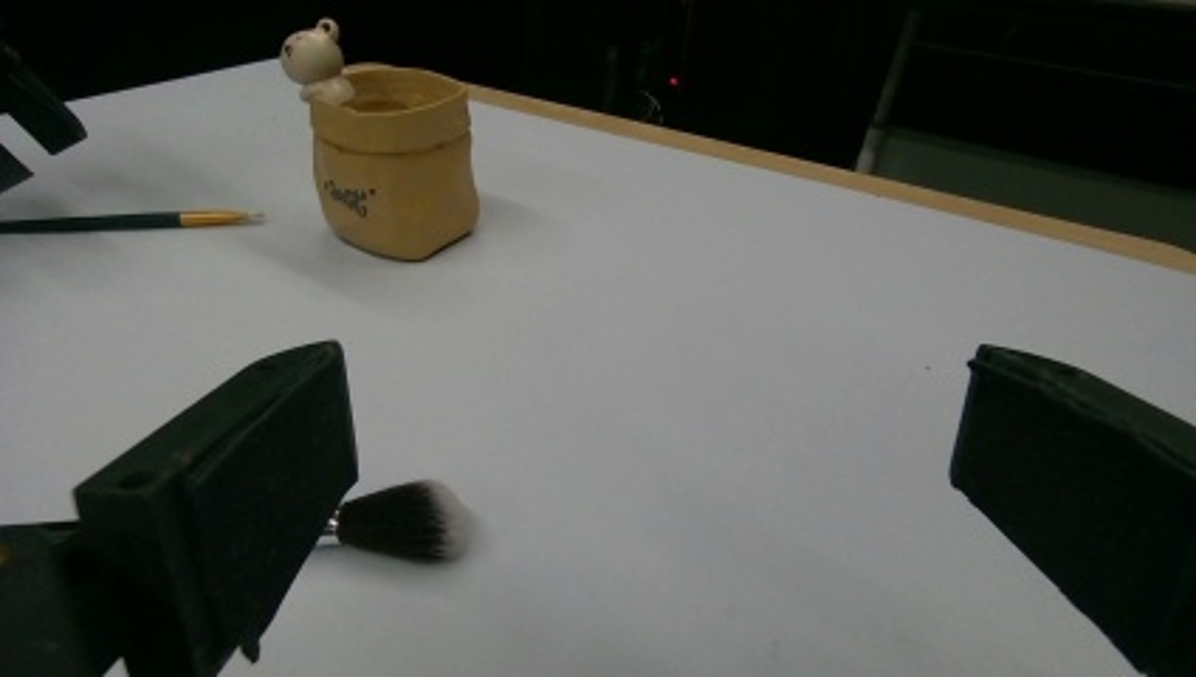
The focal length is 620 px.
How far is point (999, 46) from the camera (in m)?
1.360
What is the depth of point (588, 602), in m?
0.169
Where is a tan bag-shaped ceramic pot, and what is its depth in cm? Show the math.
Pixel: (399, 167)
Edges: (313, 167), (468, 158)
Size in the image = √((468 − 313)² + (167 − 158)²) = 155 px
Actual size ≈ 7.6 cm
Distance = focal length × actual size / size in the image = 620 × 7.6 / 155 = 30.4 cm
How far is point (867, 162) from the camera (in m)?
1.572
